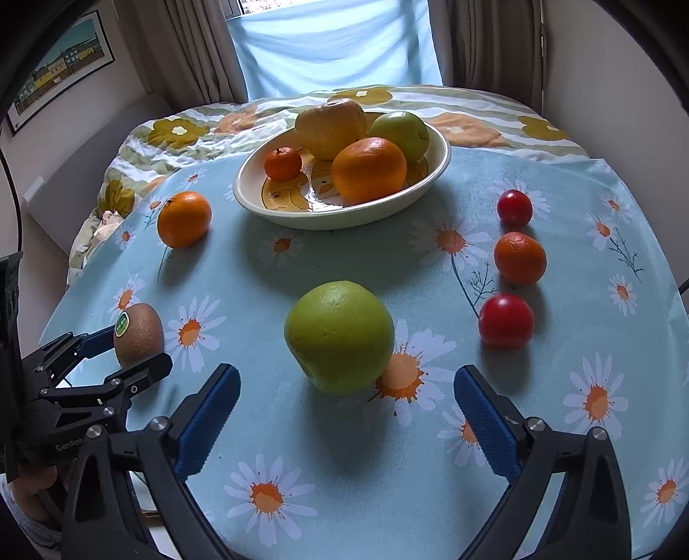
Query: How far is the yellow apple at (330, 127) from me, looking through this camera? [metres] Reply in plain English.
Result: The camera is separated from the yellow apple at (330, 127) by 0.206 meters.
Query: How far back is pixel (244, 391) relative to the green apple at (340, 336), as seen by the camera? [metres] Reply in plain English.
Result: The extra depth of pixel (244, 391) over the green apple at (340, 336) is 0.041 meters.
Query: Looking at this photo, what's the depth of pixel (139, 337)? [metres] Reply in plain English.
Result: Along the camera's viewing axis, pixel (139, 337) is 0.147 meters out.
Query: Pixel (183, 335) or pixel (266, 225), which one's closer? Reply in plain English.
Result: Between pixel (266, 225) and pixel (183, 335), the one more in the foreground is pixel (183, 335).
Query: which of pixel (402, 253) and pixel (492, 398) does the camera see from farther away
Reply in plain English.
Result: Of pixel (402, 253) and pixel (492, 398), the camera is farther from pixel (402, 253).
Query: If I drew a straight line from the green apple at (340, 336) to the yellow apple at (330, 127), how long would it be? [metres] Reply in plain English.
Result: The direct distance between the green apple at (340, 336) and the yellow apple at (330, 127) works out to 0.197 meters.
